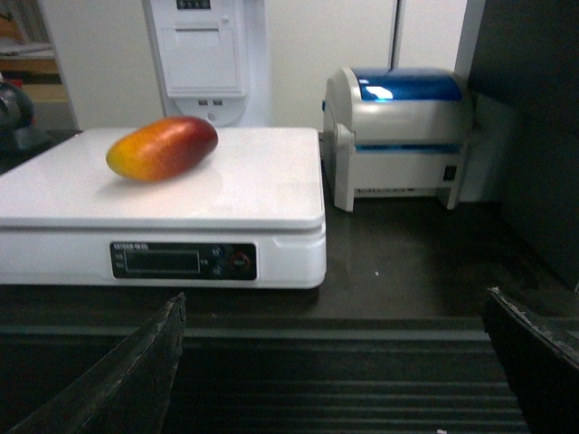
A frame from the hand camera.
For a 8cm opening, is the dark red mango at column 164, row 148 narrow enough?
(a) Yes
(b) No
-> (a) Yes
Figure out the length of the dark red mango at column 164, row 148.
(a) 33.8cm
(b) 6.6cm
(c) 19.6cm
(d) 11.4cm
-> (d) 11.4cm
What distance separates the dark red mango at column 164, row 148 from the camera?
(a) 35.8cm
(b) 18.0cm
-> (a) 35.8cm
